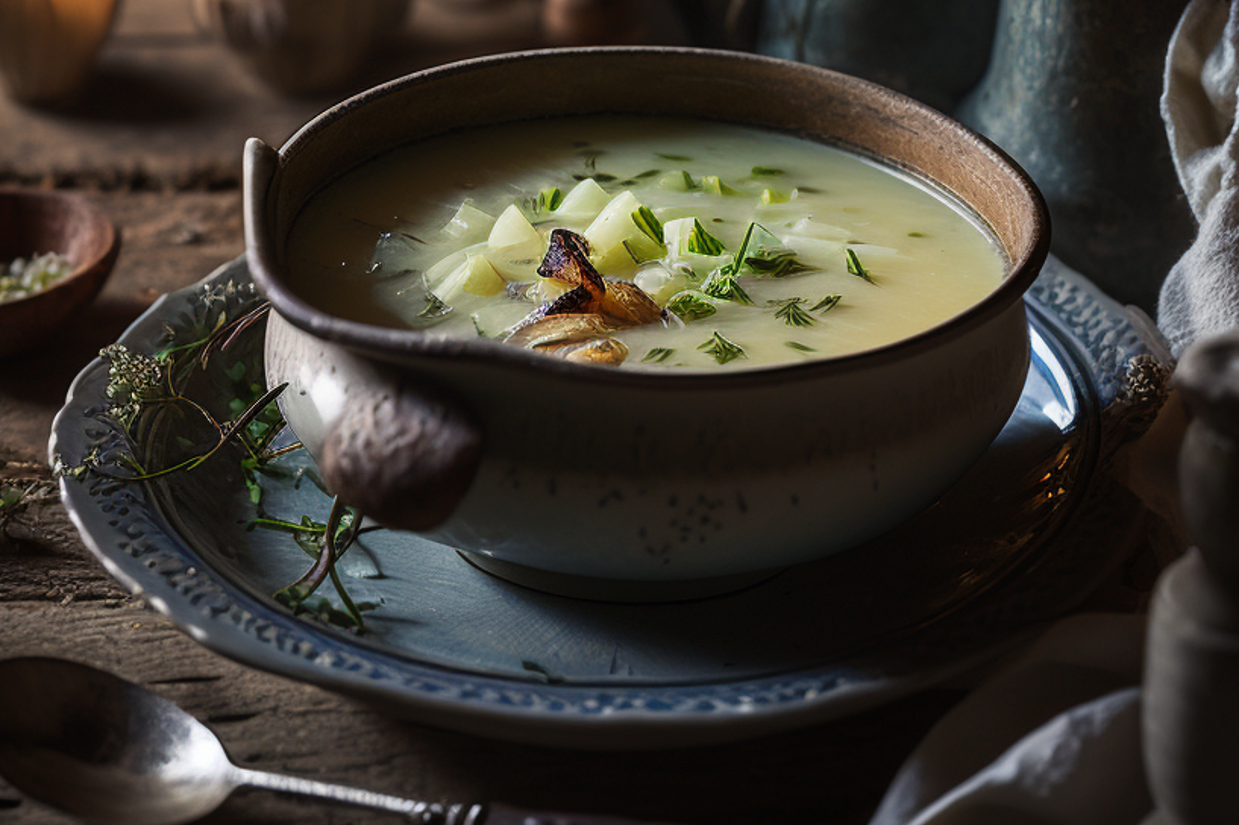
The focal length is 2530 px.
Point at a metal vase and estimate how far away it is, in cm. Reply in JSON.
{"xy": [1104, 70], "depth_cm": 72.7}
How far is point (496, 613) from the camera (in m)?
0.629
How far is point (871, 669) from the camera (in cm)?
58.7
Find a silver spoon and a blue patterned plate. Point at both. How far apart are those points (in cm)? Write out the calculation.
Silver spoon: at (194, 774), depth ≈ 58.5 cm
Blue patterned plate: at (639, 648), depth ≈ 61.6 cm
Offset across the image ≈ 10.5 cm
Depth offset = 61.6 − 58.5 = 3.1 cm
Distance = √(offset across the image² + depth offset²) = √(10.5² + 3.1²) = 10.9 cm
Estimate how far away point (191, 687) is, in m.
0.624
